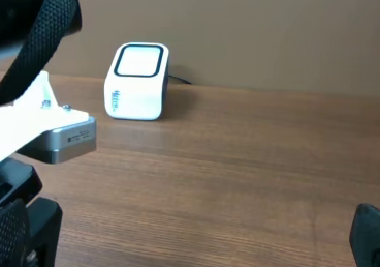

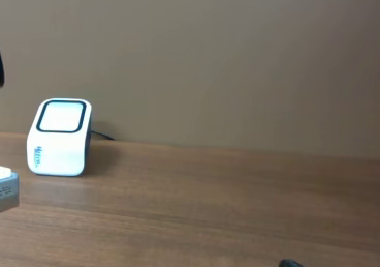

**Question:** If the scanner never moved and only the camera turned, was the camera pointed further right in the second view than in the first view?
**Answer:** yes

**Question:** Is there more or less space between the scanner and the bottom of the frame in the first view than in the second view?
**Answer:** more

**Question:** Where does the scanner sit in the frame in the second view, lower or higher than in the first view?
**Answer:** lower

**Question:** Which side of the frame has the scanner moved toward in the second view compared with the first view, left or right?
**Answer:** left

